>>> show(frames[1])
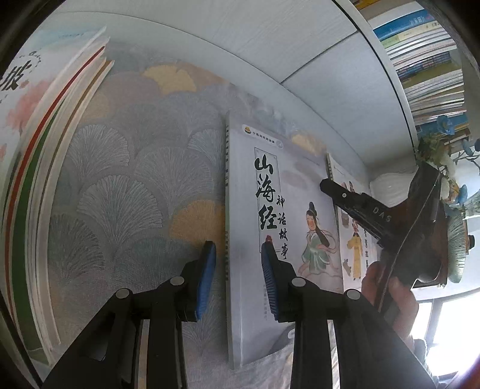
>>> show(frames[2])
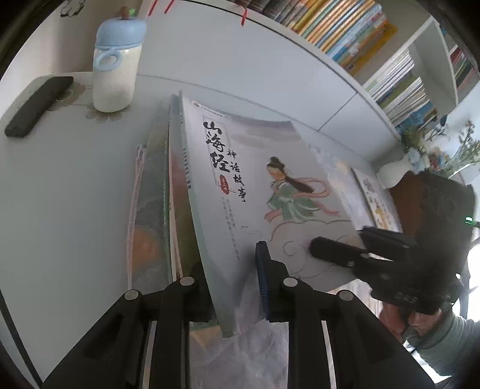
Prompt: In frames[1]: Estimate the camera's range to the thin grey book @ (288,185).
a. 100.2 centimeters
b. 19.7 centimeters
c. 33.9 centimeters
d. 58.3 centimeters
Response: b.

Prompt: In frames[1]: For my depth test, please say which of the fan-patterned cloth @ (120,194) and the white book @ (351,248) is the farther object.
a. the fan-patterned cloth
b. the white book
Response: b.

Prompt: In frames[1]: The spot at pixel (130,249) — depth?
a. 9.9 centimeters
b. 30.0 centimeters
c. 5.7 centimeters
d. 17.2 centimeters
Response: a.

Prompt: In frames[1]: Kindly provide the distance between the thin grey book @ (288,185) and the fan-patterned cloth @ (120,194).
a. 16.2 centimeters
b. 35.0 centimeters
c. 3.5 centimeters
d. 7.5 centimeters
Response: a.

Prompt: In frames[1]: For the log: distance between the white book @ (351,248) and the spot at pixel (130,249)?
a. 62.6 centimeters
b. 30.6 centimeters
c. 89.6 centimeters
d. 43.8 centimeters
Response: b.

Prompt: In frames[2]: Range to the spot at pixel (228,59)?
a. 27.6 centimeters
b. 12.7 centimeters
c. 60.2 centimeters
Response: a.

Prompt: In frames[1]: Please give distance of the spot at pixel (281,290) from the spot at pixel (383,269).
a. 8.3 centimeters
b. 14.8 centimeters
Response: b.

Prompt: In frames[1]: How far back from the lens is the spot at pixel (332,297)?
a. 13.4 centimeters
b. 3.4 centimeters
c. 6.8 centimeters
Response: c.

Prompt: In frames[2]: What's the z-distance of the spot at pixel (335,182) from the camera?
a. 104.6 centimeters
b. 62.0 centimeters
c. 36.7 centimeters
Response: c.

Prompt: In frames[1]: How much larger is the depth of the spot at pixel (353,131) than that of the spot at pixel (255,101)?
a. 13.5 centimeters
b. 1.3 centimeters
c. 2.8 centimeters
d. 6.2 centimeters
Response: a.

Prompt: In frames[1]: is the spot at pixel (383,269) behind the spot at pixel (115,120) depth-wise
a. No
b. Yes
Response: b.

